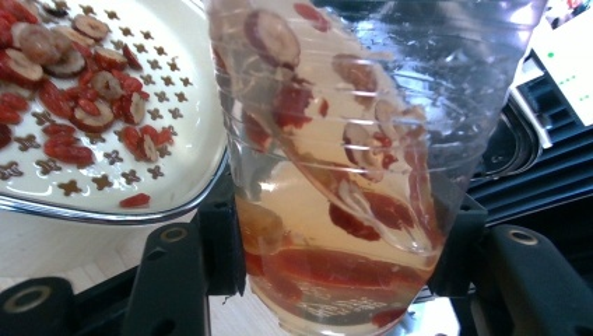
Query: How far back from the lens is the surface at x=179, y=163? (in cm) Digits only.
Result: 14.4
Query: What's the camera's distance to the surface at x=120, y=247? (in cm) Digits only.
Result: 20.9
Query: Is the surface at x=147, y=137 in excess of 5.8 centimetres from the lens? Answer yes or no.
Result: Yes
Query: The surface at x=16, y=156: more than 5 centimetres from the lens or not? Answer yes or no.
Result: Yes
